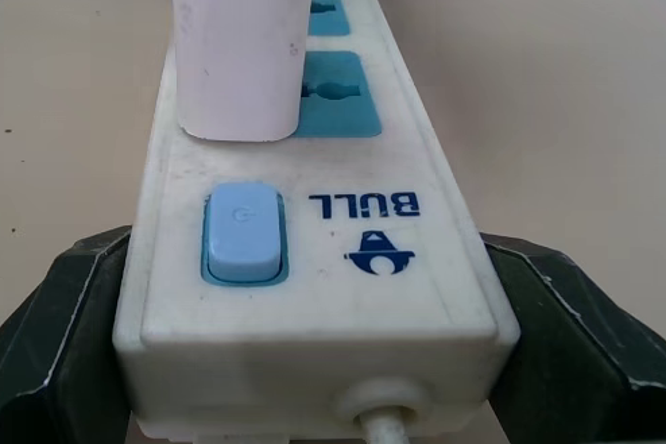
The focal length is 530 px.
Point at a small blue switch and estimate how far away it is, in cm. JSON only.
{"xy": [243, 215], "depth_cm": 7.8}
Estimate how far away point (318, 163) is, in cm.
9.1
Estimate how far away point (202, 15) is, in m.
0.081
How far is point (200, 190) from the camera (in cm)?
8.6
